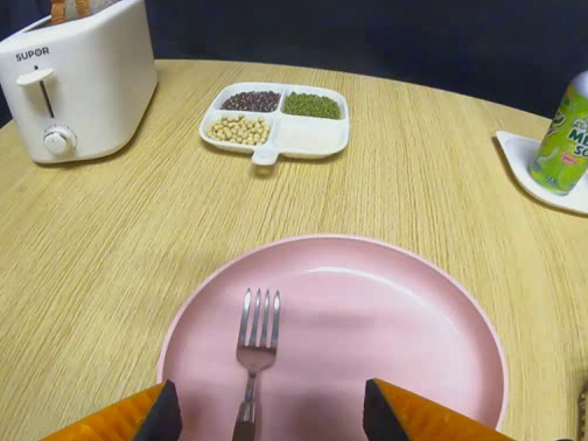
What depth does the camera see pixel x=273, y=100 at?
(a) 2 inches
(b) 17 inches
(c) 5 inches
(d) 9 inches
b
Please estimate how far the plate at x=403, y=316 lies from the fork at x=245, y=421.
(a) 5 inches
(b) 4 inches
a
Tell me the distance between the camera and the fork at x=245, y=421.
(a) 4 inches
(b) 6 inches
b
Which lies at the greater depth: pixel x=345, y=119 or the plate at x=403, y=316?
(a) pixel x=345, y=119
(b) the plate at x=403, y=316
a
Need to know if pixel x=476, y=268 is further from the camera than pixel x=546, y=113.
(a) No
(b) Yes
a
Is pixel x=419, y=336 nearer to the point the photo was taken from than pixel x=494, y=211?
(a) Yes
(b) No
a
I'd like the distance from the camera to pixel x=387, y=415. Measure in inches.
4 inches
